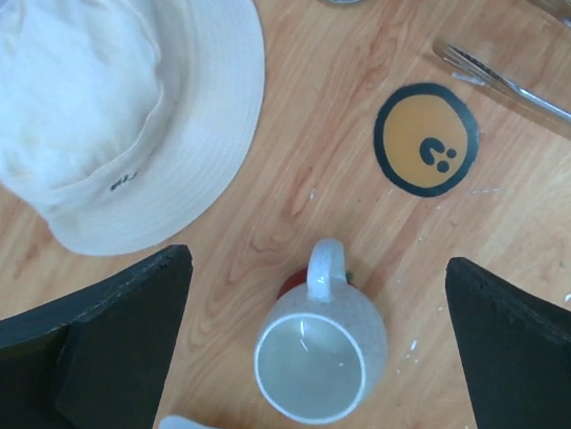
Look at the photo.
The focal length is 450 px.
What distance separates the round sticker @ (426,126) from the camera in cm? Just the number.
36.6
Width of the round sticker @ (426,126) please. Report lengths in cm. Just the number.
8.7
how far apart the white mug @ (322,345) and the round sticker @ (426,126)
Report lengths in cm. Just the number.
20.3
